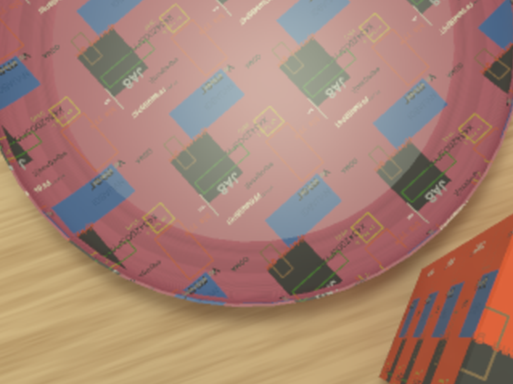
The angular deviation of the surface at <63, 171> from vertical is 67°.
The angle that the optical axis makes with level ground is 82°.
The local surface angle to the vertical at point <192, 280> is 57°.
